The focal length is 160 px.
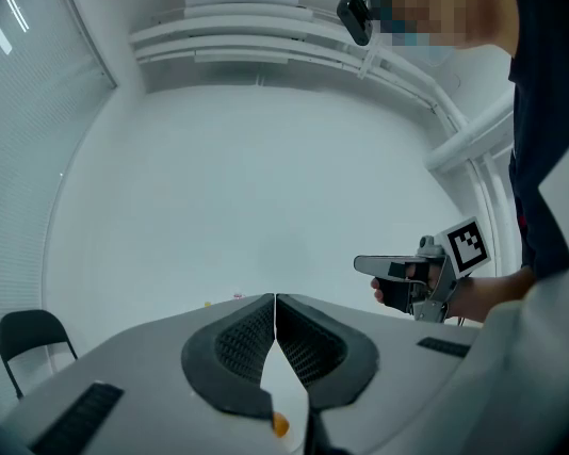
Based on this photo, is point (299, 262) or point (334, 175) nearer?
point (299, 262)

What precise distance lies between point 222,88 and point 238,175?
3.179 feet

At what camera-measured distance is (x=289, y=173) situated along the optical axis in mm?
950

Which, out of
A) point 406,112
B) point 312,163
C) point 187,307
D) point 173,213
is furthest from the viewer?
point 406,112

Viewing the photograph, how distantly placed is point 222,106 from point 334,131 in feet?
3.001

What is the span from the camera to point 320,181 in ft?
3.194

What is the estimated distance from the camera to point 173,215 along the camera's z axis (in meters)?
0.776

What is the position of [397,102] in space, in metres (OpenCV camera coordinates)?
(1.497, -1.565, 1.490)

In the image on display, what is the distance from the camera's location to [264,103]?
1.077 m

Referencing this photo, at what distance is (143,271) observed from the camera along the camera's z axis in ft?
2.226

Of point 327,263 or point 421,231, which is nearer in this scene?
point 327,263

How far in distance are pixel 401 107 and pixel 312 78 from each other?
3.960ft

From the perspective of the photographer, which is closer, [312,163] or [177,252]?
[177,252]

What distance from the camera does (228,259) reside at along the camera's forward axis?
2.566 ft

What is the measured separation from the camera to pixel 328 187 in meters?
0.975

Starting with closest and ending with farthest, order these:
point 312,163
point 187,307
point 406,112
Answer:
point 187,307
point 312,163
point 406,112

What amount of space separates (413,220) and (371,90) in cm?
164.8

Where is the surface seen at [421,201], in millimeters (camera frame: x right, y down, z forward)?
(1145, -193, 1114)

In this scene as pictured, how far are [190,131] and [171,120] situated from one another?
0.247m

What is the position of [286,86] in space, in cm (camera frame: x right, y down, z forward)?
(3.3, -130.3, 117.9)

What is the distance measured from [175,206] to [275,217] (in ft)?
1.896

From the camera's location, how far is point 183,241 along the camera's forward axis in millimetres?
758

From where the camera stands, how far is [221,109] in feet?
3.286
